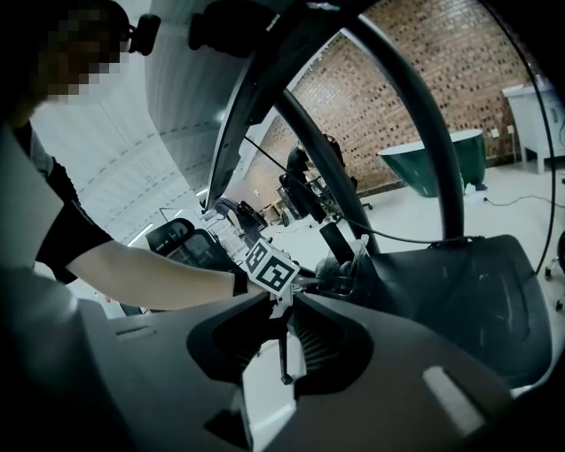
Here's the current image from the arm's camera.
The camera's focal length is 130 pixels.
<question>distance from camera to the spot at x=388, y=287?
A) 19.9 centimeters
B) 9.7 centimeters</question>
<answer>A)</answer>
<question>Tell me whether the spot at x=399, y=279 is closer to the camera than the spot at x=230, y=109.
A) No
B) Yes</question>
<answer>A)</answer>
<question>Straight-line distance, the spot at x=388, y=287 to the spot at x=351, y=152?
A) 507.4 centimeters
B) 241.5 centimeters</question>
<answer>B)</answer>
<question>The spot at x=380, y=291 — depth?
A) 20.5 centimeters
B) 10.5 centimeters</question>
<answer>A)</answer>
<question>What distance separates the spot at x=399, y=279 from the spot at x=269, y=138?
A) 372.0 centimeters
B) 248.1 centimeters</question>
<answer>A)</answer>
<question>the depth at the spot at x=269, y=138?
A) 210.4 centimeters
B) 304.5 centimeters
C) 440.7 centimeters
D) 637.8 centimeters</question>
<answer>B)</answer>
